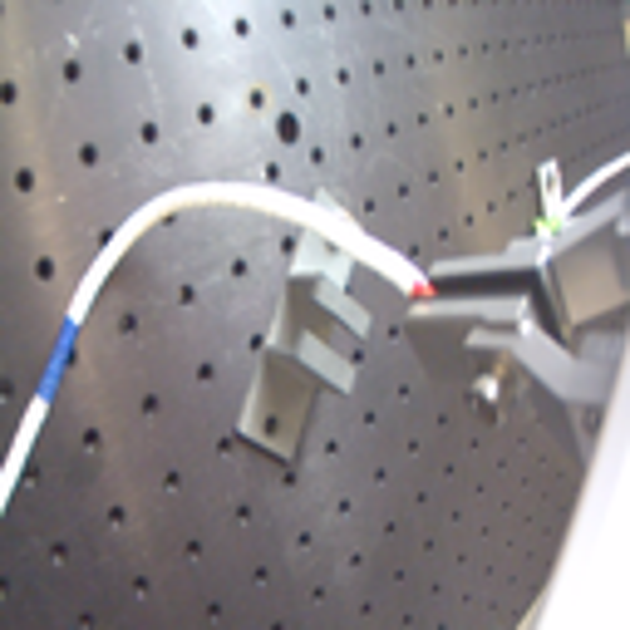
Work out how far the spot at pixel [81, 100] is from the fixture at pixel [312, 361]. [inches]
4.6 inches
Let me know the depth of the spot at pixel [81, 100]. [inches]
6.7 inches
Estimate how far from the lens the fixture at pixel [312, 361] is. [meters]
0.200 meters
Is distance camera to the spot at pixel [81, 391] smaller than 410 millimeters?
Yep
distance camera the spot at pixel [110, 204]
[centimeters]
18.0 centimeters
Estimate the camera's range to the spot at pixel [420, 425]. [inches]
11.0 inches
